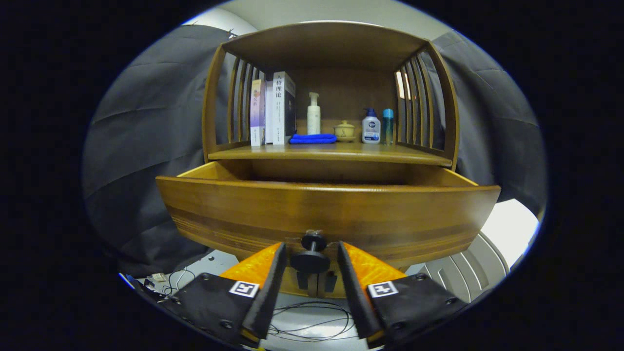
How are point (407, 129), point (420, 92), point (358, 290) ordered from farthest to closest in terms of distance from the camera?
point (407, 129) > point (420, 92) > point (358, 290)

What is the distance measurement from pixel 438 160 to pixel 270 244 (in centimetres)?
33.1

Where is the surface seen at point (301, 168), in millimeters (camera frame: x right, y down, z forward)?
(-37, -42, 441)

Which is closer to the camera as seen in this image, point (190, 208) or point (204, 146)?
point (190, 208)

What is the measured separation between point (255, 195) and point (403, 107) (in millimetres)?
615

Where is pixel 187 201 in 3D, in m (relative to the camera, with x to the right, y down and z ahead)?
(-0.173, 0.031, 0.165)

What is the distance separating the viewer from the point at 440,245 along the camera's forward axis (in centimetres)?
14.6

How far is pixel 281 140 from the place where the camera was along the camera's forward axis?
0.435 meters

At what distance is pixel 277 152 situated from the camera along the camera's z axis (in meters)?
0.282

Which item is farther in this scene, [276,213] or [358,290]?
[276,213]

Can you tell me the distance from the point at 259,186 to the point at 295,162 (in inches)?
11.91

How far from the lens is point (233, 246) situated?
0.175 meters

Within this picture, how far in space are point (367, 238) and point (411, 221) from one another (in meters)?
0.050

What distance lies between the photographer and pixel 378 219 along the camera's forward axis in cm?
14.0

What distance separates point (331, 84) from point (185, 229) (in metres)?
0.680

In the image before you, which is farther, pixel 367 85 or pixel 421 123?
pixel 367 85

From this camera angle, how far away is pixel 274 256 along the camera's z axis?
0.369 feet

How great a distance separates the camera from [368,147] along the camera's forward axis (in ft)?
1.232

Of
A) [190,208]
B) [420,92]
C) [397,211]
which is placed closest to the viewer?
[397,211]

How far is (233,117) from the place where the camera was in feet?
1.218

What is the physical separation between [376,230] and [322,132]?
1.718 ft

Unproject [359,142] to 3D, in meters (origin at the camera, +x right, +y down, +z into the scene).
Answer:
(0.164, -0.168, 0.562)

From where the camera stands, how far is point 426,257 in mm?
153
